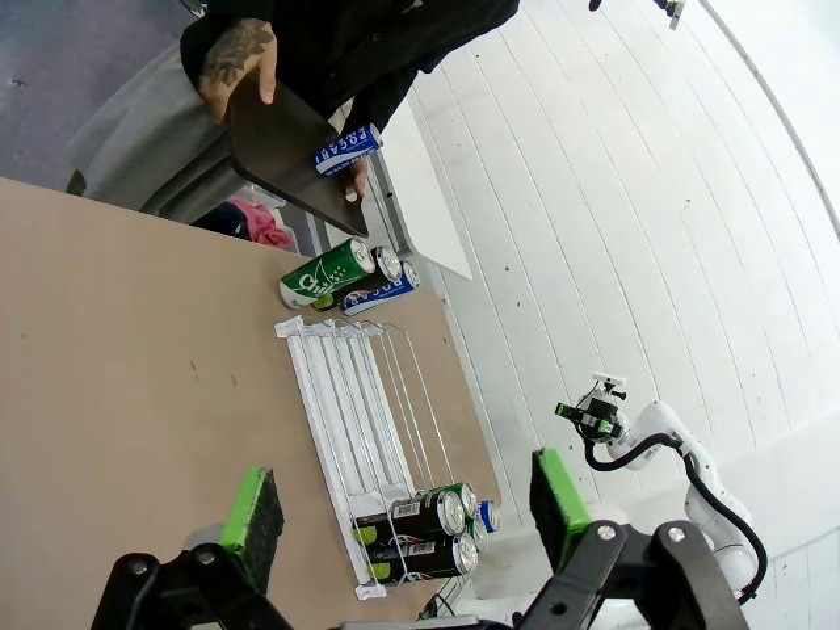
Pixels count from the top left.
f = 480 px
I'm curious how wide the can at [348, 261] is.
A: 1.2in
B: 1.9in
Answer:
B
Compute the depth of the can at [348, 261] in camera coordinates.
A: 6.9in
B: 10.3in
C: 15.3in
D: 22.9in
Answer:
D
Looking at this photo, what's the depth of the rack?
A: 48.3in
B: 28.2in
C: 82.8in
Answer:
B
